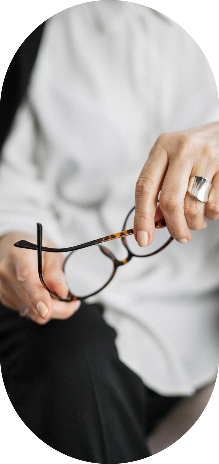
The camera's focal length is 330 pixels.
Q1. Who is nearer to the camera, the eyeglass rim at pixel (149, 253) or the eyeglass temple arm at pixel (83, 244)?
A1. eyeglass temple arm

Q2. What is the distance between the camera and the tortoiseshell eyeglass frame at pixel (85, 245) (inches)? Leave out the unit.
A2. 11.4

Q3. Tell me if pixel (50, 117) is beyond 40 inches from the camera. Return a boolean.
A3. false

